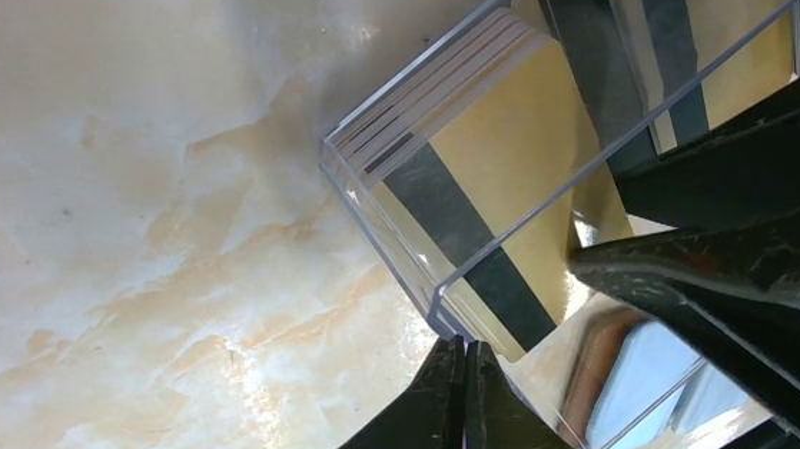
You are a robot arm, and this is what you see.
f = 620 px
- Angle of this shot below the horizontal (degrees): 50°
